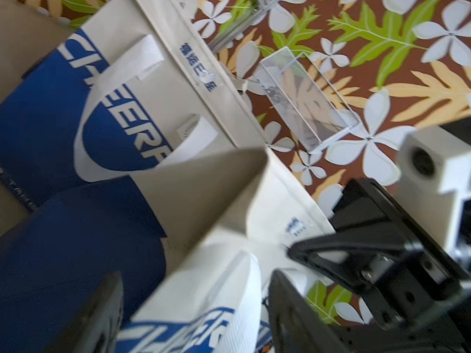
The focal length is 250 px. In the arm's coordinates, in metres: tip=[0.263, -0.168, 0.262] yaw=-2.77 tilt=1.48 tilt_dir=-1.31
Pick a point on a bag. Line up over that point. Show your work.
Bag: at (129, 100)
Where the gripper would land: below the image
Error right in the image ≈ -0.030 m
Error up in the image ≈ 0.190 m
Image right, in the arm's axes = (cos(yaw), sin(yaw)) = (cos(-2.77), sin(-2.77)) = (-0.932, -0.363)
Image up, in the arm's axes = (-sin(yaw), cos(yaw)) = (0.363, -0.932)
Move = error right * image right + error up * image up = -0.030 * (-0.932, -0.363) + 0.190 * (0.363, -0.932) = (0.097, -0.166) m
New position = tip + move = (0.263, -0.168) + (0.097, -0.166) = (0.360, -0.334) m
Length of the move = sqrt(0.097^2 + (-0.166)^2) = 0.192 m
Lined up to begin with (within 0.02 m)? 0.192 >= 0.02, so no
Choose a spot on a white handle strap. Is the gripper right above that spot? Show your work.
White handle strap: at (141, 59)
Where the gripper would land: below the image
Error right in the image ≈ -0.049 m
Error up in the image ≈ 0.182 m
Image right, in the arm's axes = (cos(yaw), sin(yaw)) = (cos(-2.77), sin(-2.77)) = (-0.932, -0.363)
Image up, in the arm's axes = (-sin(yaw), cos(yaw)) = (0.363, -0.932)
Move = error right * image right + error up * image up = -0.049 * (-0.932, -0.363) + 0.182 * (0.363, -0.932) = (0.112, -0.152) m
New position = tip + move = (0.263, -0.168) + (0.112, -0.152) = (0.375, -0.320) m
Length of the move = sqrt(0.112^2 + (-0.152)^2) = 0.189 m
Lined up (within 0.02 m)? 0.189 >= 0.02, so no
